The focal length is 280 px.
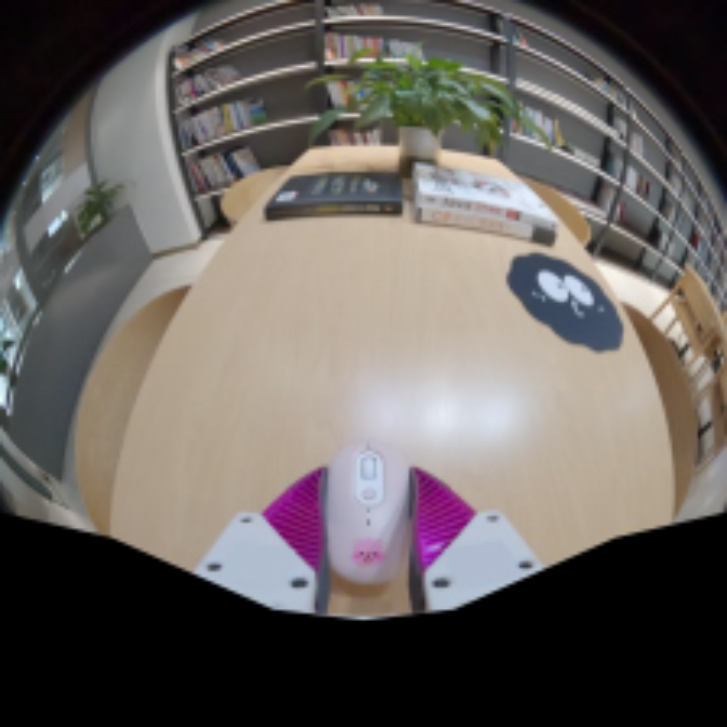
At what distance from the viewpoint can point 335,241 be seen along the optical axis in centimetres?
39.3

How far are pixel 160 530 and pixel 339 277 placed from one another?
35.1cm

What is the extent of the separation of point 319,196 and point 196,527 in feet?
1.672

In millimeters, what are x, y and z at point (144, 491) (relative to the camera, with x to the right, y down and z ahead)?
(-217, 127, 190)

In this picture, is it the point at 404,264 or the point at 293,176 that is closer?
the point at 404,264

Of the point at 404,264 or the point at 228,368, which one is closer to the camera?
the point at 228,368

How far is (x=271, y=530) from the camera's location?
0.089 m

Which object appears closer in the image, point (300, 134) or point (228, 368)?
point (228, 368)

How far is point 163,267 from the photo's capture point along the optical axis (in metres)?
1.840

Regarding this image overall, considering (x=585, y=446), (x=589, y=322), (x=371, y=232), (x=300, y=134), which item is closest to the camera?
(x=585, y=446)

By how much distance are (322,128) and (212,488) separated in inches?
25.61

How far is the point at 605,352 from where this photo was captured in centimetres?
27.3

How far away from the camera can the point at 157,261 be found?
192.7 cm

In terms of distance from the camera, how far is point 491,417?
23.6cm

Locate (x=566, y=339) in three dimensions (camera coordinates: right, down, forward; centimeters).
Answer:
(24.9, -2.9, 28.4)

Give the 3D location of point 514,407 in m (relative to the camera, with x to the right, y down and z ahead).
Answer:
(0.142, 0.042, 0.240)

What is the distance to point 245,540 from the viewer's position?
8.0 cm

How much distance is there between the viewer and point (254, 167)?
1638 mm

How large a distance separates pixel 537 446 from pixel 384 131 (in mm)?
2063

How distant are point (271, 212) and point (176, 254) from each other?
2188 millimetres

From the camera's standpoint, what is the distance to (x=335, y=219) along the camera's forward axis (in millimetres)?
436

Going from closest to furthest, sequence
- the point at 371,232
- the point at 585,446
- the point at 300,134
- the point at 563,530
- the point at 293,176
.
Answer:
the point at 563,530
the point at 585,446
the point at 371,232
the point at 293,176
the point at 300,134

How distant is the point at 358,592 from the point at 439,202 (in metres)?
0.502
